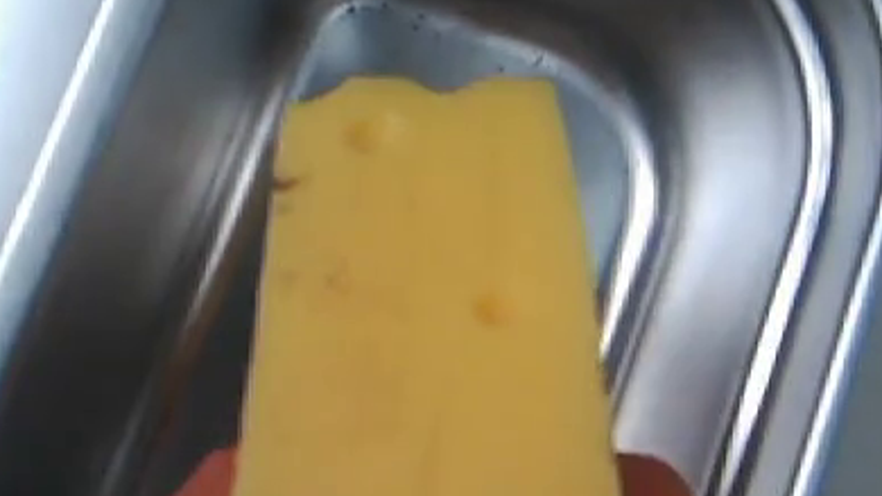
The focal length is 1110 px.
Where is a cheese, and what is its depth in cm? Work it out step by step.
Pixel: (428, 377)
Opposite edges: (249, 377), (604, 377)
Size in pixels = 604 - 249 = 355 px
Actual size ≈ 3.3 cm
Depth = focal length * actual size / size in pixels = 1110 * 3.3 / 355 = 10.3 cm
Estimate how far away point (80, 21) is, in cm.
17.9
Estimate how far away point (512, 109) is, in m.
0.129
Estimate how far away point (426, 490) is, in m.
0.097
